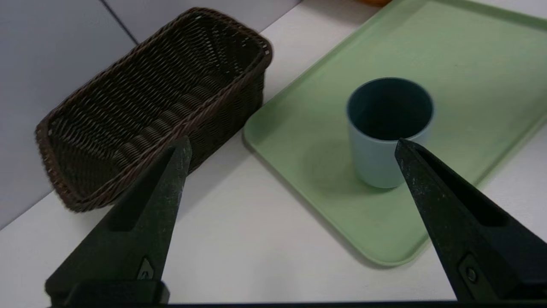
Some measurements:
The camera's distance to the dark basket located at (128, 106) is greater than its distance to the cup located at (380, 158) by 19 centimeters.
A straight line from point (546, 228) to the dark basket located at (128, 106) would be 52 centimeters long.
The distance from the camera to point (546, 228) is 24 centimeters.
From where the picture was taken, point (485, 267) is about 7 centimeters away.
